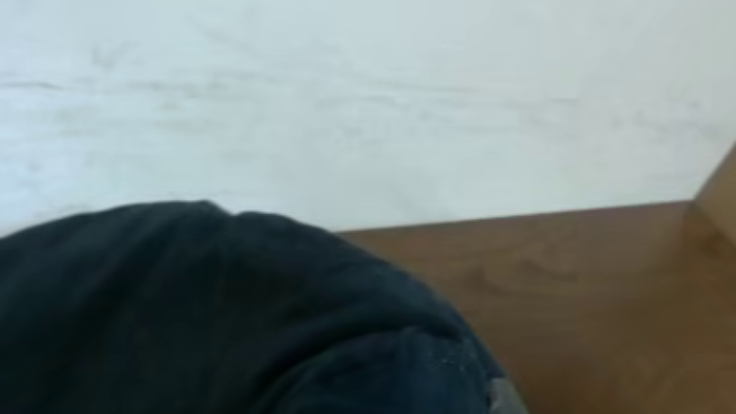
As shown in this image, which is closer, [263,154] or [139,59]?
[139,59]

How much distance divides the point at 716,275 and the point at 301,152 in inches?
21.83

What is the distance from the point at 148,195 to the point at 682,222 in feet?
2.207

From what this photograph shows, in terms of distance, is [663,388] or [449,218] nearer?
[663,388]

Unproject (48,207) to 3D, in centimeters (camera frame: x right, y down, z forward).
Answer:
(-20.8, 0.0, 44.0)

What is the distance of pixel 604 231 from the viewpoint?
718 millimetres

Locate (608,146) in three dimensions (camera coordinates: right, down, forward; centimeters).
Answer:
(27.0, -6.8, 65.9)

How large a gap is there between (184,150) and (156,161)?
2.0 centimetres

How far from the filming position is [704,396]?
0.547 meters

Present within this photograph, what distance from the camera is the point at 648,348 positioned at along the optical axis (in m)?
0.574

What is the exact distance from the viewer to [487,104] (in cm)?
53.7

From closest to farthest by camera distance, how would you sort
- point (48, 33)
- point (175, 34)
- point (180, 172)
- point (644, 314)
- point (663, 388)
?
1. point (48, 33)
2. point (175, 34)
3. point (180, 172)
4. point (663, 388)
5. point (644, 314)

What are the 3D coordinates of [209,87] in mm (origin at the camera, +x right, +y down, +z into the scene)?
(-103, -79, 424)

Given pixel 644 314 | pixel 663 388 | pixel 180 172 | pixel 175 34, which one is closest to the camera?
pixel 175 34

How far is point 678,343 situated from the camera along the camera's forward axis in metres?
0.596

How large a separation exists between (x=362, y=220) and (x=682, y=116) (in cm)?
40.7

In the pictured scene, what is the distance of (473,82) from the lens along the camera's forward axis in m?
0.513

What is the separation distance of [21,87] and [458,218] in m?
0.392

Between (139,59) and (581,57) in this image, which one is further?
(581,57)

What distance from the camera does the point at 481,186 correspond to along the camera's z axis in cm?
61.2

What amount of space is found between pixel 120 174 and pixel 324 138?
0.474ft

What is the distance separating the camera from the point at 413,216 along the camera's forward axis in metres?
0.600

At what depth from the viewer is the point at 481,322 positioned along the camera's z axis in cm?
53.9
